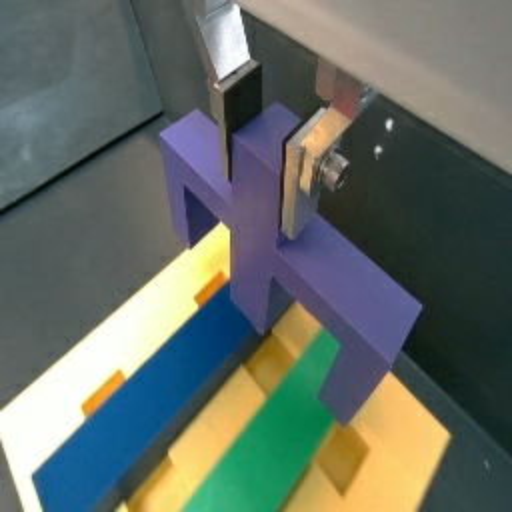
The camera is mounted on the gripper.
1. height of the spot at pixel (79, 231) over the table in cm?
0.0 cm
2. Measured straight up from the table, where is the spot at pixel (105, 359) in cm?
5.4 cm
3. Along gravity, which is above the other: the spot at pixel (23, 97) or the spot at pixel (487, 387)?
The spot at pixel (23, 97)
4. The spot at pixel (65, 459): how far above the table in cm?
8.1 cm
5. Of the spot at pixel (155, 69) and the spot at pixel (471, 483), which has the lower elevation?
The spot at pixel (471, 483)
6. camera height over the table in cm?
28.4 cm
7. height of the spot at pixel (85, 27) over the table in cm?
8.7 cm
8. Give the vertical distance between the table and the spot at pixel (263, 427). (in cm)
7.9 cm
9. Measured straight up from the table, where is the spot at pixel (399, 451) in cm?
5.4 cm
